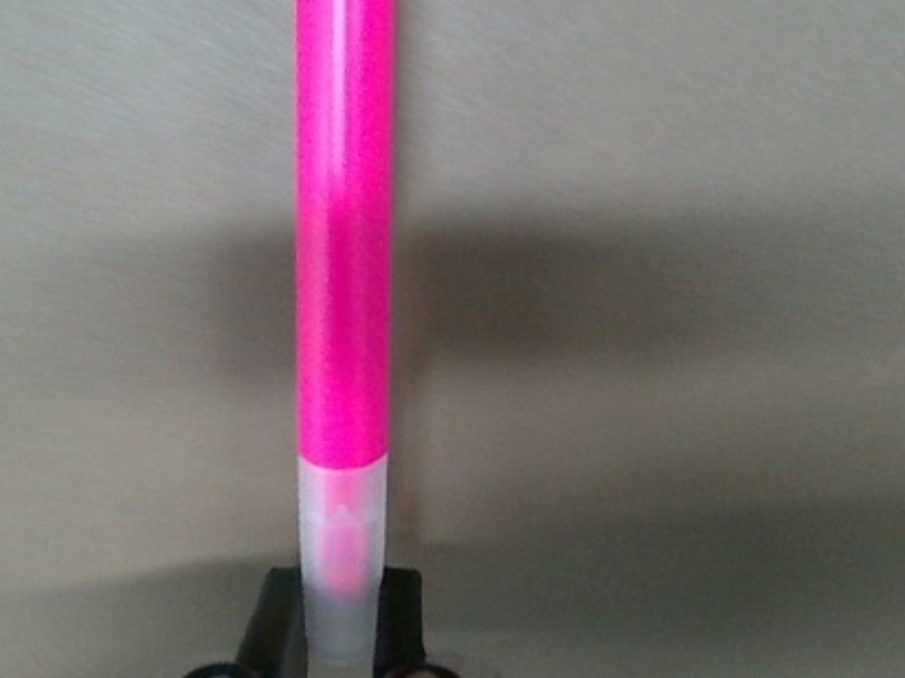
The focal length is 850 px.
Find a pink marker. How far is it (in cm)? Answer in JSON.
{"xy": [343, 207], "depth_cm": 12.7}
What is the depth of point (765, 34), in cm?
14.3
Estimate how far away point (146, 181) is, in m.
0.150
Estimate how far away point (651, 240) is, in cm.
15.2
